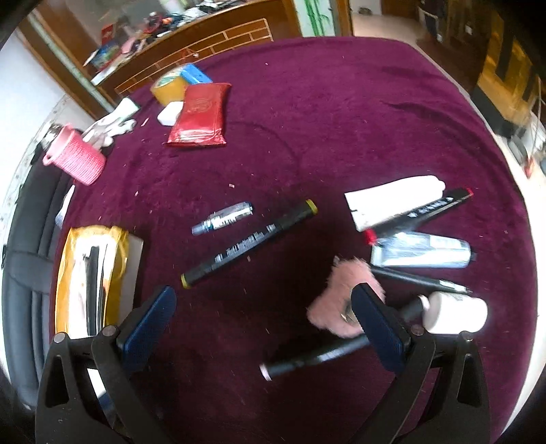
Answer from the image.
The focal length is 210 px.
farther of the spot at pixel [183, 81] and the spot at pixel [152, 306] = the spot at pixel [183, 81]
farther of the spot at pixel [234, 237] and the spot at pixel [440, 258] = the spot at pixel [234, 237]
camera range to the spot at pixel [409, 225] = 5.8 inches
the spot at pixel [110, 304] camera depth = 6.4 inches
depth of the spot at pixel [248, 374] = 6.0 inches
